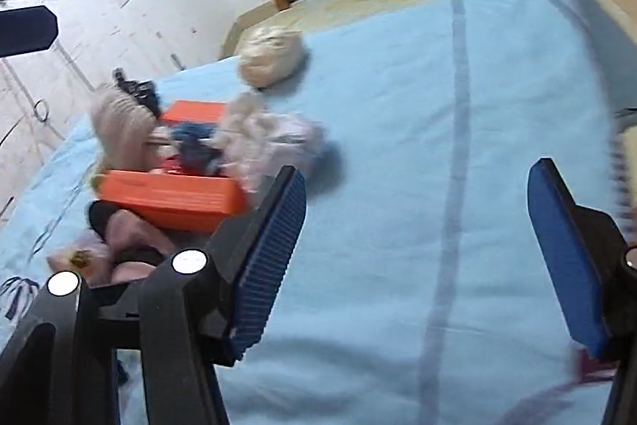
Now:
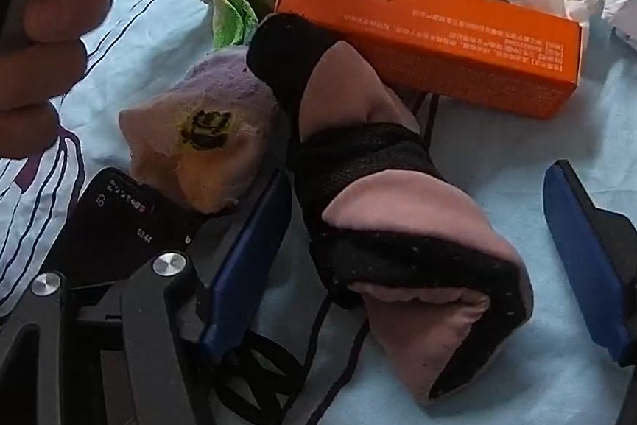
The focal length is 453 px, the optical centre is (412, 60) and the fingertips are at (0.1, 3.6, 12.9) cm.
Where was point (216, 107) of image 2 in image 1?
[83, 248]
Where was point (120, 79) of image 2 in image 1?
[54, 245]
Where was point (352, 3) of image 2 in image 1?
[129, 190]
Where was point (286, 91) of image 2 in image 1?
[103, 237]
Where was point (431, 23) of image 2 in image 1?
[162, 195]
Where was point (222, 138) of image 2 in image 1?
[88, 261]
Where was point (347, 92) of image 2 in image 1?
[121, 233]
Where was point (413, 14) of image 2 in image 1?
[154, 191]
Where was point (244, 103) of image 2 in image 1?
[97, 245]
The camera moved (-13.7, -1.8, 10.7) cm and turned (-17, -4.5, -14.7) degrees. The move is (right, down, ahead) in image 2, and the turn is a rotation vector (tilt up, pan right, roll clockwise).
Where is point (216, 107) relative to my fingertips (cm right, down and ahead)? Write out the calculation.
In image 1: (83, 248)
Lens distortion: too large to triangulate
Depth by eye ≈ 13.3 cm
Right of the camera ≈ -6.2 cm
Down from the camera ≈ 1.5 cm
Offset = (right, down, depth) − fingertips = (-6.2, 1.5, 13.3) − (0.1, 3.6, 12.9) = (-6.3, -2.1, 0.4) cm
Between the fingers? no
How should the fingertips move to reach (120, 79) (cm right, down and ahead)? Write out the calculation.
In image 1: (54, 245)
Lens distortion: too large to triangulate
Depth by eye ≈ 21.2 cm
Right of the camera ≈ -16.1 cm
Down from the camera ≈ 1.0 cm
Offset = (right, down, depth) − fingertips = (-16.1, 1.0, 21.2) − (0.1, 3.6, 12.9) = (-16.2, -2.6, 8.3) cm
Between the fingers? no
